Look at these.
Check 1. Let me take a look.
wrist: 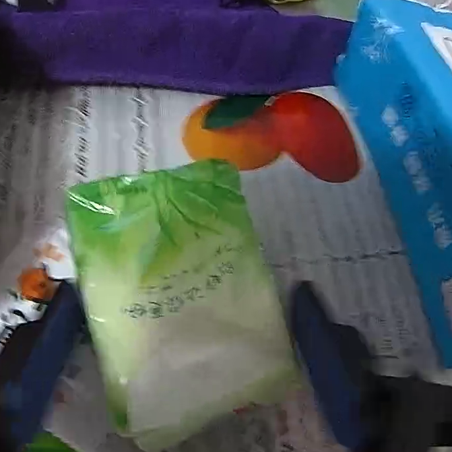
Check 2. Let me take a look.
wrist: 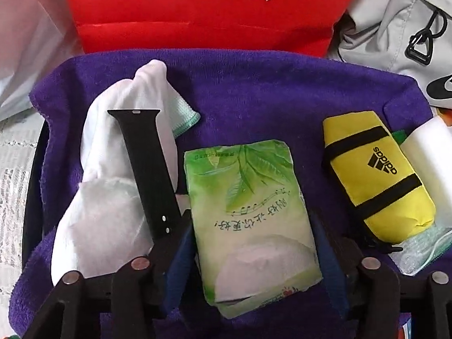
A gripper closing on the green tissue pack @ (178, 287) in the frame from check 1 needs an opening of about two inches.
